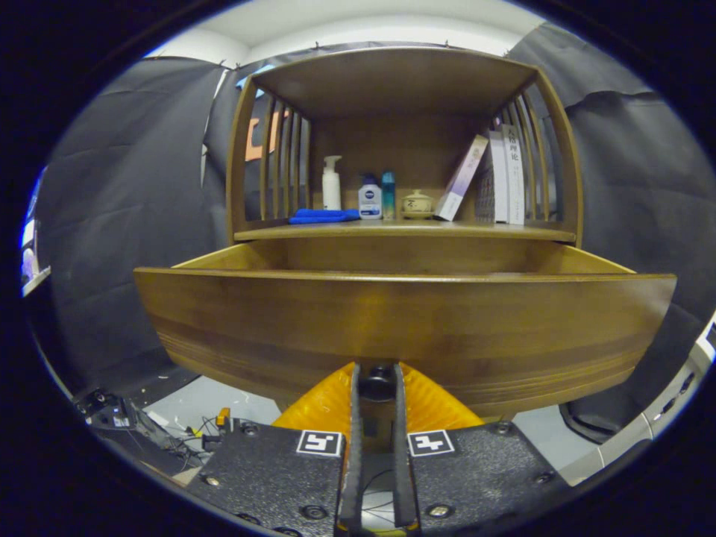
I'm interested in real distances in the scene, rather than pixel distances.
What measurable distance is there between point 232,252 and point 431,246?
327mm

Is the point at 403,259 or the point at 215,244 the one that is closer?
the point at 403,259

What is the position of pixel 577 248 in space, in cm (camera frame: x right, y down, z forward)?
(32.3, -3.6, 24.2)

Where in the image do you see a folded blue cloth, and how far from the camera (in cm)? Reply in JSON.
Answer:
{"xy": [323, 216], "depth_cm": 54.4}

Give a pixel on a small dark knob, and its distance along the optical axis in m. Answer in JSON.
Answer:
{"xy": [377, 382], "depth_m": 0.120}

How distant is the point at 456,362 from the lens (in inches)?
5.34

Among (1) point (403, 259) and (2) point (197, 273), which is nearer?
(2) point (197, 273)

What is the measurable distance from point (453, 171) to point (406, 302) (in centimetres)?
59.8

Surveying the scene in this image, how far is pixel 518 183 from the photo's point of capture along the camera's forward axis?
0.408 meters

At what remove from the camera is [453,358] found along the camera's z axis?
135mm

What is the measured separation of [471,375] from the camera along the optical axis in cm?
13.6

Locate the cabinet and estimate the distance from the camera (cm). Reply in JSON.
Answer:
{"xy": [401, 149], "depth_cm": 58.6}

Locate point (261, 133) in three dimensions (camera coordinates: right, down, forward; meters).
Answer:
(-0.475, -0.727, 0.895)

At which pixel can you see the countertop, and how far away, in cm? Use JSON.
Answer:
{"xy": [408, 233], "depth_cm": 32.1}

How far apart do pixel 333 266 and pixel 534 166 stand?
19.11 inches

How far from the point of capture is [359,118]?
57.4cm

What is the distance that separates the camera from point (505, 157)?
1.314ft

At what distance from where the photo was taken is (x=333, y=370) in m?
0.154

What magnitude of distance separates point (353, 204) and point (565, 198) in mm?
542

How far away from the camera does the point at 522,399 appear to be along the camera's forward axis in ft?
0.441

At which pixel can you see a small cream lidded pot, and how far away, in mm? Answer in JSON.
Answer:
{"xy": [417, 204], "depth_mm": 557}

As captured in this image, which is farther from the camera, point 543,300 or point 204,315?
point 204,315

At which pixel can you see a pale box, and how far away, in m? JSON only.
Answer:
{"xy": [461, 177], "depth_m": 0.449}
